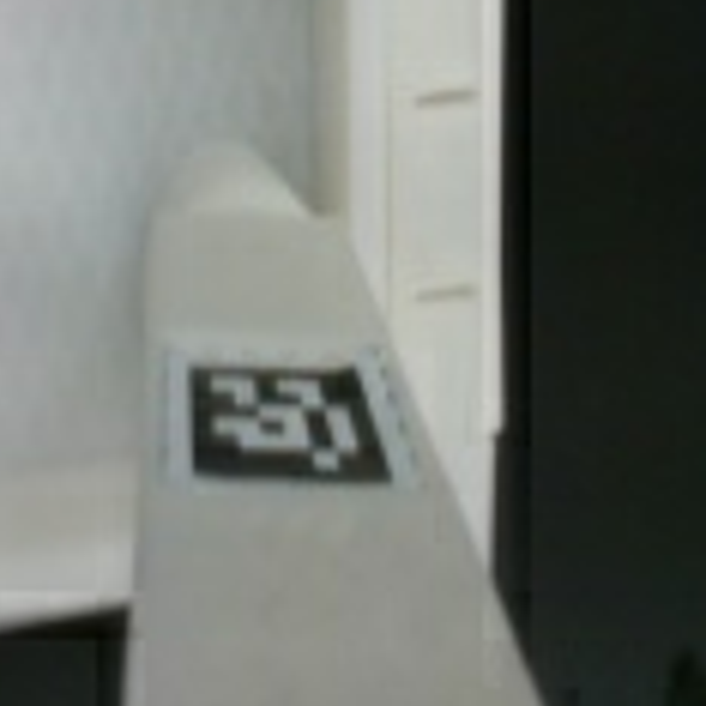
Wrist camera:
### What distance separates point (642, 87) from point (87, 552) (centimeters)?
13.0 cm

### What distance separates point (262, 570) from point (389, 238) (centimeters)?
8.9 cm

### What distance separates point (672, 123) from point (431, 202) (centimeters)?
7.2 cm

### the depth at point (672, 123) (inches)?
8.5 in

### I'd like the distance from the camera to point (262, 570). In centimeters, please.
8.6 cm

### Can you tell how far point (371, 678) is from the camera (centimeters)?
7.4 cm

